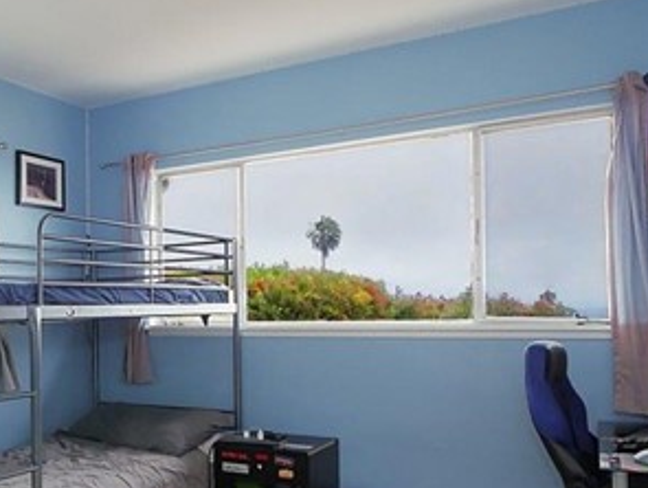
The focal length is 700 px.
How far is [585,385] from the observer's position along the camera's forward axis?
3493 millimetres

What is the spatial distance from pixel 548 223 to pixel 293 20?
1.56m

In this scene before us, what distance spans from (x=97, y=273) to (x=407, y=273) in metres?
1.94

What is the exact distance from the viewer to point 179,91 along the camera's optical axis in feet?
14.6

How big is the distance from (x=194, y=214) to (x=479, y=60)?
1.83m

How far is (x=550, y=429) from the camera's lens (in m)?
2.84

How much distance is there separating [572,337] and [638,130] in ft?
3.06

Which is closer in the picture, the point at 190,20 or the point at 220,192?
the point at 190,20

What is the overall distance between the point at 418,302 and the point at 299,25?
1525 millimetres

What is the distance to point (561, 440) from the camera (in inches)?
111

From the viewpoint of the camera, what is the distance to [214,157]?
4.34m

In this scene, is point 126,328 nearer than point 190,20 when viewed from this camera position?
No

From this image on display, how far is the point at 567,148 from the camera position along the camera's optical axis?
12.1 ft

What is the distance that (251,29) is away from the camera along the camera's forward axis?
362 cm

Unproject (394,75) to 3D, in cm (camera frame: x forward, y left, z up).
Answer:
(396, -33, 86)

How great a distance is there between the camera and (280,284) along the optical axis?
421 centimetres

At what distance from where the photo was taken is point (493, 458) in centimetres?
357

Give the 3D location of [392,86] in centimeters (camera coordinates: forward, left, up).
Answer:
(396, -32, 80)

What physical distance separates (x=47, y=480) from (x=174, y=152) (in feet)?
7.29

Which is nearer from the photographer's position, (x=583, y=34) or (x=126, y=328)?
(x=583, y=34)

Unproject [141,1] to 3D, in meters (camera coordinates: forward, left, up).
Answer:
(3.18, 0.83, 1.07)
